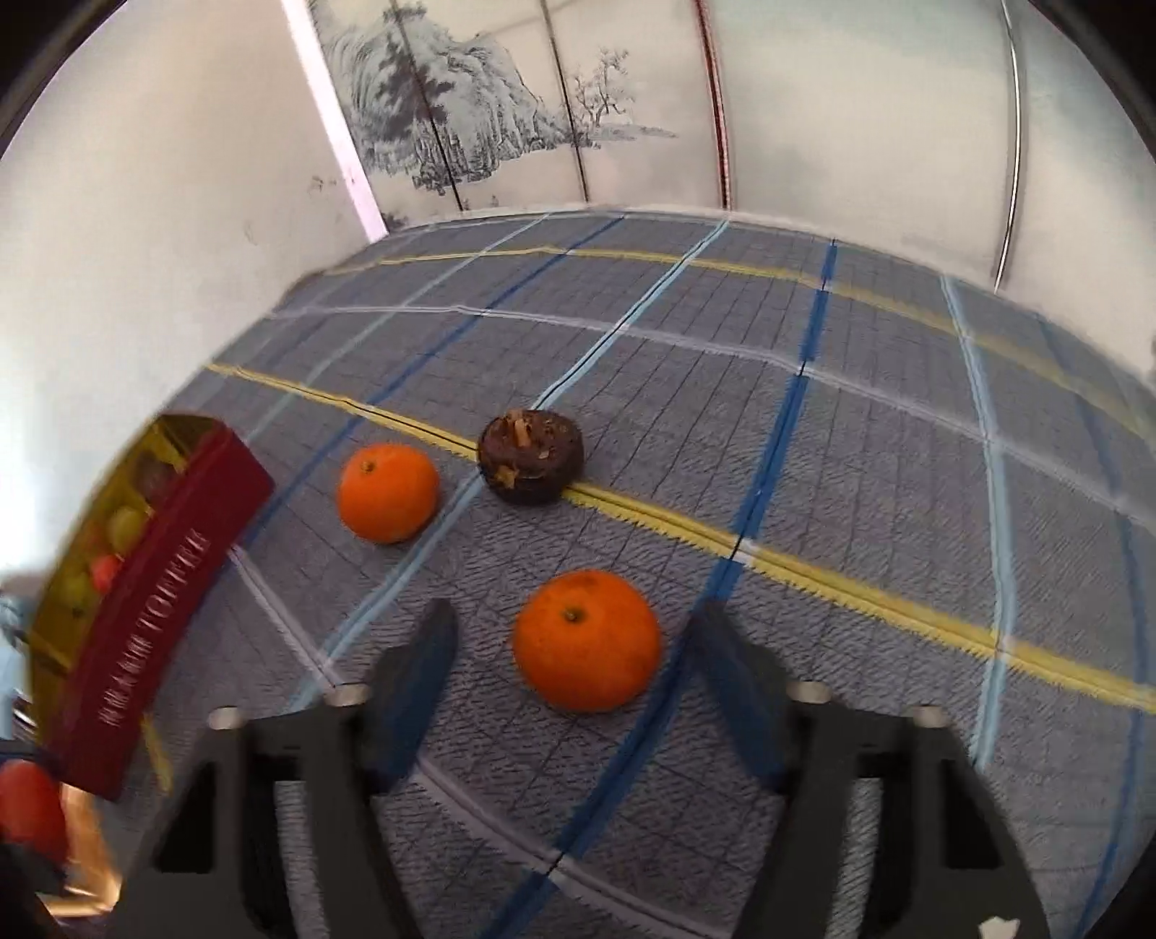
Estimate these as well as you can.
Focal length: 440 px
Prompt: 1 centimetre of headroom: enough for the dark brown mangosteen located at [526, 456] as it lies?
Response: no

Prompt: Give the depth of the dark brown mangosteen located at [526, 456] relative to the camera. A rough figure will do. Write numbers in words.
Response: fifteen centimetres

